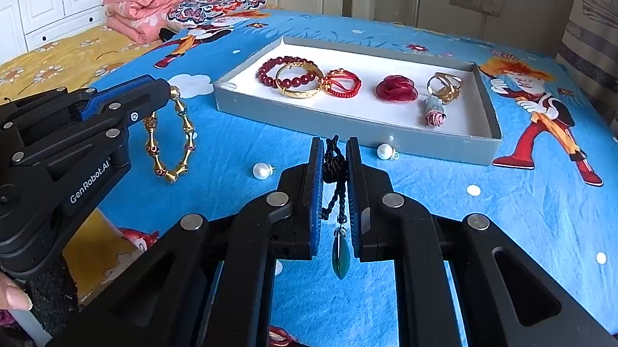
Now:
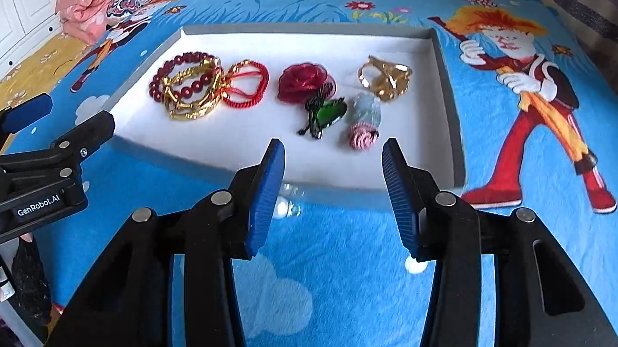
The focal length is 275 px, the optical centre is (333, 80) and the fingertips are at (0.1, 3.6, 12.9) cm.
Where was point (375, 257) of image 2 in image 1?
[449, 185]
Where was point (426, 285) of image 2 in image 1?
[482, 202]
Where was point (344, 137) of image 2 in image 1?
[421, 119]
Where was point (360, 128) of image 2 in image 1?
[434, 112]
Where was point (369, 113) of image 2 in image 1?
[437, 106]
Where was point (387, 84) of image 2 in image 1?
[446, 92]
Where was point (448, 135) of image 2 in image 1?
[488, 125]
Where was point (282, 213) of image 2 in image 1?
[387, 156]
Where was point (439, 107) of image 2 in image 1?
[480, 110]
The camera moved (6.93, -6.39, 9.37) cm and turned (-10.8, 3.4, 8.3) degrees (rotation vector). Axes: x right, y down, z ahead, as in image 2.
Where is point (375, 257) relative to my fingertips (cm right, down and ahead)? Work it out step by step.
Match in image 1: (449, 185)
Lens distortion: too large to triangulate
Depth ~ 12.7 cm
Right of the camera ~ 2.3 cm
Down from the camera ~ 9.8 cm
Offset = (right, down, depth) - fingertips = (2.3, 9.8, 12.7) - (0.1, 3.6, 12.9) = (2.2, 6.2, -0.2) cm
Between the fingers? no
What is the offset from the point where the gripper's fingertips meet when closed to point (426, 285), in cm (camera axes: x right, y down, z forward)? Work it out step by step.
Match in image 1: (482, 202)
Lens distortion: too large to triangulate
Depth ~ 11.0 cm
Right of the camera ~ 5.0 cm
Down from the camera ~ 10.9 cm
Offset = (right, down, depth) - fingertips = (5.0, 10.9, 11.0) - (0.1, 3.6, 12.9) = (4.9, 7.3, -1.9) cm
Between the fingers? no
